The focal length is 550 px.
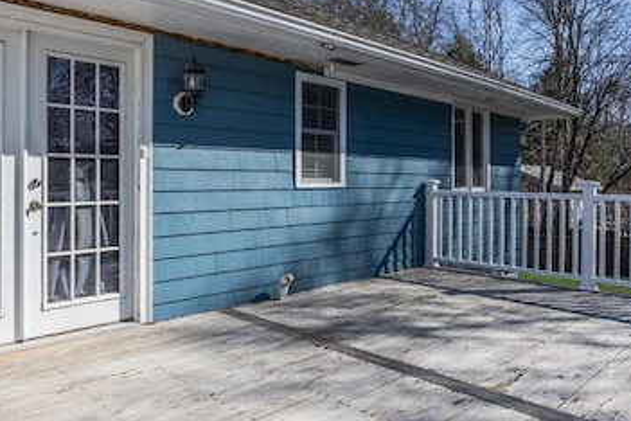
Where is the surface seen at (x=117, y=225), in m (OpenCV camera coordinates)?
(-1.43, 0.10, 3.95)

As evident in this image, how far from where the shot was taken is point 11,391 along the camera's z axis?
2.79 meters

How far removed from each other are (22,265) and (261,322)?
5.48 ft

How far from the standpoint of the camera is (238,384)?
2.93 meters

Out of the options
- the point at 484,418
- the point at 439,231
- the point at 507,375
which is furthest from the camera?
the point at 439,231

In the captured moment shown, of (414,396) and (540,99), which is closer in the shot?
(414,396)

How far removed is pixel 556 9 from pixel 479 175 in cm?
781

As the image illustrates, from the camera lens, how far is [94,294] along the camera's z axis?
3.86m

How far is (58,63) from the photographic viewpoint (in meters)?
3.55

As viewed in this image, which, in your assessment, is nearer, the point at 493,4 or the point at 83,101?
the point at 83,101

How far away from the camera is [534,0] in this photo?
13.4m

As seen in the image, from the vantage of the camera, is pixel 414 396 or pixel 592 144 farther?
pixel 592 144

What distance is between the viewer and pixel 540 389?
2.86 metres

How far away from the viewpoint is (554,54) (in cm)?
1321

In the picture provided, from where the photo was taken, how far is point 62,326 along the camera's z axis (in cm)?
367

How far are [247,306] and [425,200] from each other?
9.70ft

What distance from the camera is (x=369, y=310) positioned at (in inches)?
179

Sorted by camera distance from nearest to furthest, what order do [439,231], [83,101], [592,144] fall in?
[83,101] < [439,231] < [592,144]

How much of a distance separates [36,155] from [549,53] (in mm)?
12902

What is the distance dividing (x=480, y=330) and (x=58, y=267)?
293 cm

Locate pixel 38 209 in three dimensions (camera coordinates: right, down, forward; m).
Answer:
(-1.77, -0.01, 3.47)

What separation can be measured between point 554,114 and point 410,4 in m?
9.25

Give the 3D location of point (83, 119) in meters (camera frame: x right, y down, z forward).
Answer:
(-1.59, -0.63, 3.69)
